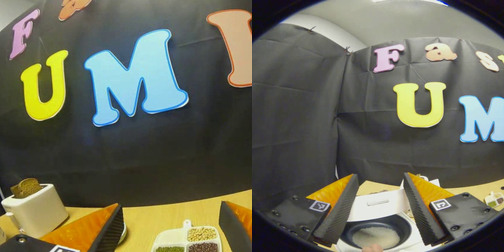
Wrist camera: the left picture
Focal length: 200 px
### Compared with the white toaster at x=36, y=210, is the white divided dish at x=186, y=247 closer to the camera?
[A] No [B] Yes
B

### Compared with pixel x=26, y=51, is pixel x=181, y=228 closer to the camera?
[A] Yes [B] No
A

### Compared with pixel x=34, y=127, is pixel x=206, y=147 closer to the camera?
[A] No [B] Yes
B

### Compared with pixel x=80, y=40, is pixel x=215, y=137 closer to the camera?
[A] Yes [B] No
A

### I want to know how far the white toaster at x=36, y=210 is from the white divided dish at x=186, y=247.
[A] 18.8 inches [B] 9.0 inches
A

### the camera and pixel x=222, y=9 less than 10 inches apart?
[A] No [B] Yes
A

